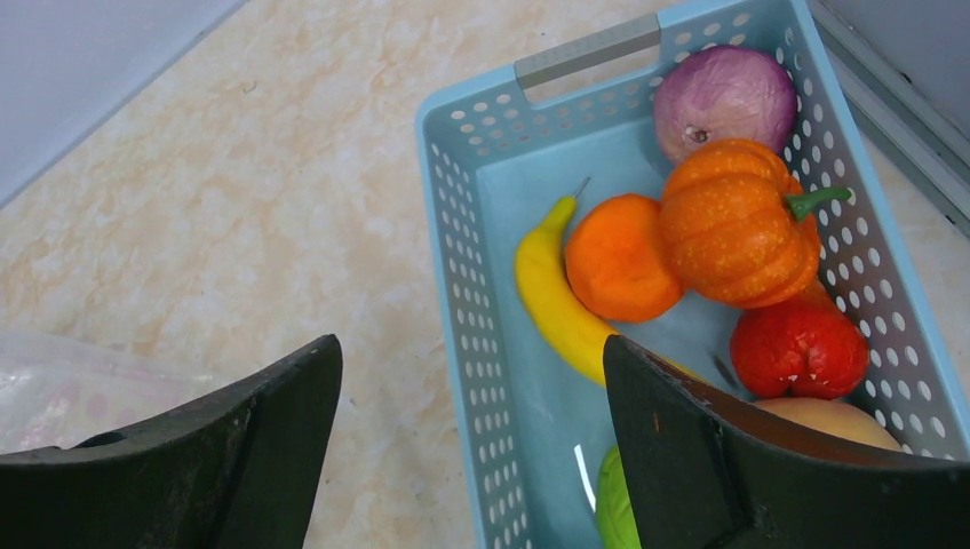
A grasp on the small pumpkin at (x=739, y=231) requires a jaw opening of about 7.7 cm.
The small pumpkin at (x=739, y=231) lies at roughly 21.2 cm from the camera.
